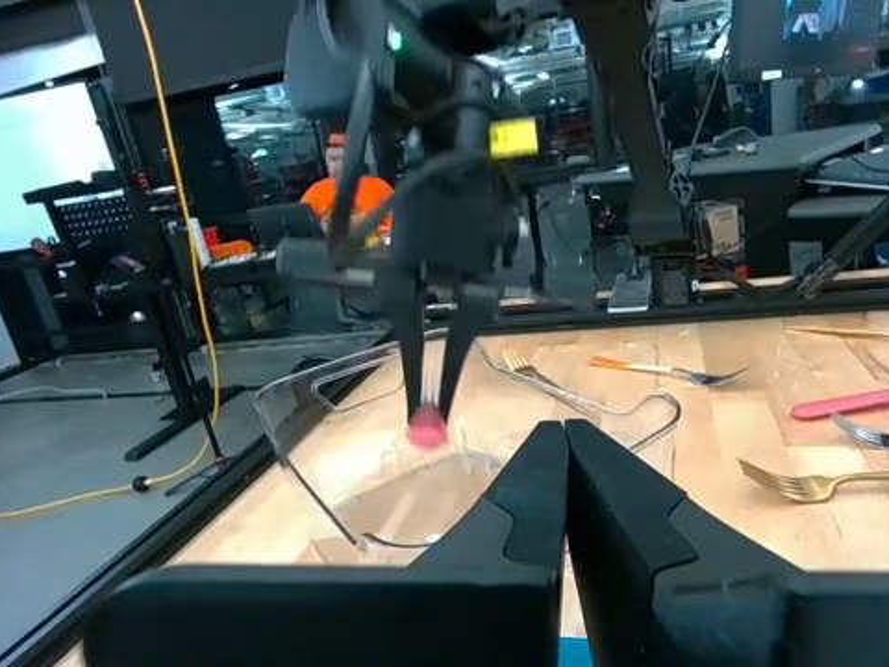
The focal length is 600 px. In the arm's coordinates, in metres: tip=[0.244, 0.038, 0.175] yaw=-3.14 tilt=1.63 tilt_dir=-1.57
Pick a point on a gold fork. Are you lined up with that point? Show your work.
Gold fork: pixel (813, 488)
Where the gripper would land if lowered straight down: below the image
Error right in the image ≈ 0.167 m
Error up in the image ≈ 0.244 m
Image right, in the arm's axes = (cos(yaw), sin(yaw)) = (cos(-3.14), sin(-3.14)) = (-1.000, -0.002)
Image up, in the arm's axes = (-sin(yaw), cos(yaw)) = (0.002, -1.000)
Move = error right × image right + error up × image up = 0.167 × (-1.000, -0.002) + 0.244 × (0.002, -1.000) = (-0.167, -0.244) m
New position = tip + move = (0.244, 0.038) + (-0.167, -0.244) = (0.077, -0.206) m
Length of the move = √((-0.167)² + (-0.244)²) = 0.296 m
Lined up (within 0.02 m)? 0.296 ≥ 0.02, so no
